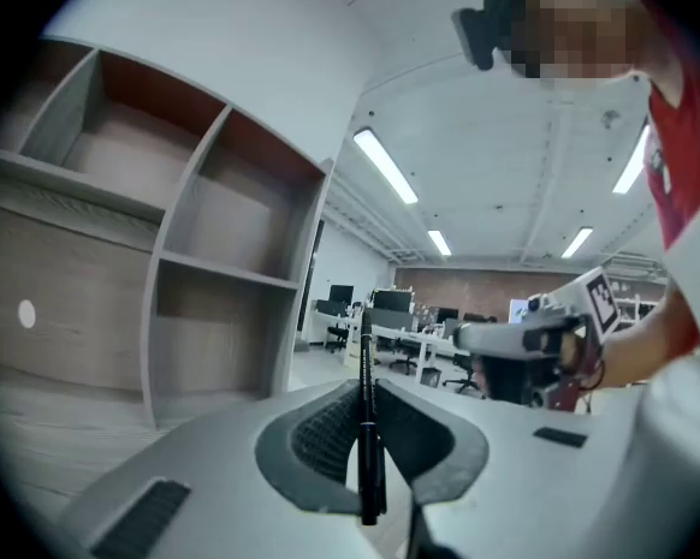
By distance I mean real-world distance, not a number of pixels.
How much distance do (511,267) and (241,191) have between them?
5037mm

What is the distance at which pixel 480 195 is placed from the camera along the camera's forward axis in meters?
2.132

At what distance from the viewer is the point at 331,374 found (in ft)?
7.743

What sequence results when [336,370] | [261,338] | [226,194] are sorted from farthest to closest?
1. [336,370]
2. [261,338]
3. [226,194]

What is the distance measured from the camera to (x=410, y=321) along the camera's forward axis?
2.130 meters

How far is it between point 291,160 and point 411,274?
15.957 feet

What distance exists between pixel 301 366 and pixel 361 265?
266.7 cm

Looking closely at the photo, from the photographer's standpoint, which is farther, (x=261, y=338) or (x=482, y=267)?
(x=482, y=267)

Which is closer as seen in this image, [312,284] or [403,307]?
[403,307]

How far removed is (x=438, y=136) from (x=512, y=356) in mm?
2302

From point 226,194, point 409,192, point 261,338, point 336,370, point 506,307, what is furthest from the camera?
point 506,307

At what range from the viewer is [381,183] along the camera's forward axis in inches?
97.14

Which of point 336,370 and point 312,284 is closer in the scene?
point 336,370

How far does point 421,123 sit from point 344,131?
59.93 inches

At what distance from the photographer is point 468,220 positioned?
276.9 cm

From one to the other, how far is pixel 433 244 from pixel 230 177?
4287mm

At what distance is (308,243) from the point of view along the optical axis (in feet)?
1.255

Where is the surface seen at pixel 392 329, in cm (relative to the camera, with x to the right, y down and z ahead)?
(55.5, 66.2, 226.4)

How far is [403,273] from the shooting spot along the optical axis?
506.2cm

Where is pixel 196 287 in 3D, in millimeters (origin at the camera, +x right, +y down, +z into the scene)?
(-314, 14, 313)

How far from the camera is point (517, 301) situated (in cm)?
307.6

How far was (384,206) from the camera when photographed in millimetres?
3005

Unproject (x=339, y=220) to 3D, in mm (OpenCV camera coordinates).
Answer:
(-213, -1189, 3566)
